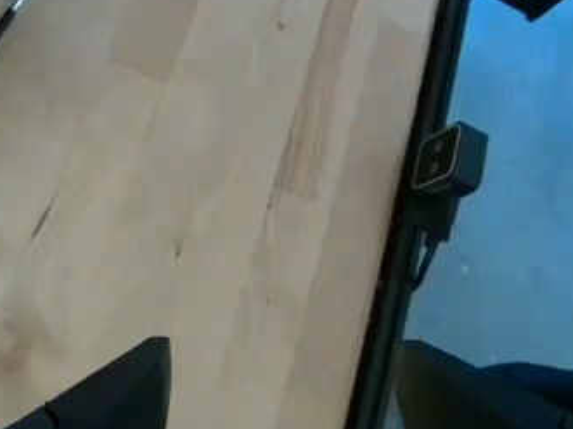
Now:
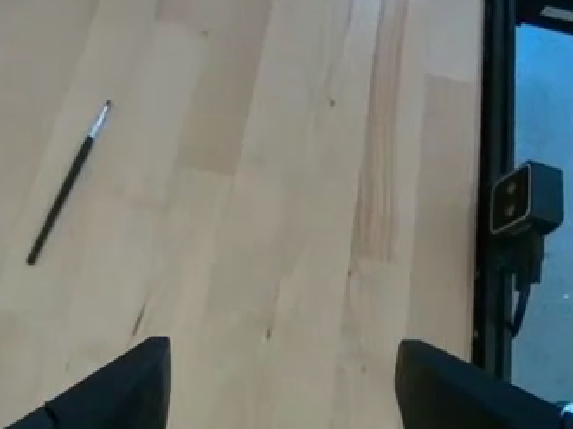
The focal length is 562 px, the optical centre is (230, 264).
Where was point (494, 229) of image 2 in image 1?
[415, 184]
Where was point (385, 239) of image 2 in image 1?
[310, 176]
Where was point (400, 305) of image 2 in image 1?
[314, 244]
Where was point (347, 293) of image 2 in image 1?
[263, 224]
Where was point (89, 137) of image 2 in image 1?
[10, 9]
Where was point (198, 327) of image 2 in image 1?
[107, 234]
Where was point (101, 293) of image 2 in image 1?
[4, 183]
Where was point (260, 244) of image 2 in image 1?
[183, 160]
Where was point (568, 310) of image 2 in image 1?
[463, 281]
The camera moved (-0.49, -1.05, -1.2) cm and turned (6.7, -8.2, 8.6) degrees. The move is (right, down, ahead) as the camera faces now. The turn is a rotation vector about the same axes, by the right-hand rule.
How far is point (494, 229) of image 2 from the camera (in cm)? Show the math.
Match in image 1: (415, 184)
Lens distortion: small
Corrected for the turn = (415, 184) rotated by (-6.7, 8.2, -8.6) degrees = (496, 213)
Shift in y = 213 - 229 = -16 px
Pixels from centre = 213 - 264 = -51 px
Depth = (focal length * move down - pixels from centre * move ahead) / shift = (562 * (-1.05) - (-51) * (-1.2)) / (-16) = (-590.1 - 61.2) / (-16) = -651.3 / (-16) = 40.7 cm
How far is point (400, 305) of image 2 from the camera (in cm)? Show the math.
Match in image 1: (314, 244)
Lens distortion: small
Corrected for the turn = (314, 244) rotated by (-6.7, 8.2, -8.6) degrees = (399, 291)
Shift in y = 291 - 305 = -14 px
Pixels from centre = 291 - 264 = 27 px
Depth = (focal length * move down - pixels from centre * move ahead) / shift = (562 * (-1.05) - 27 * (-1.2)) / (-14) = (-590.1 - (-32.4)) / (-14) = -557.7 / (-14) = 39.8 cm
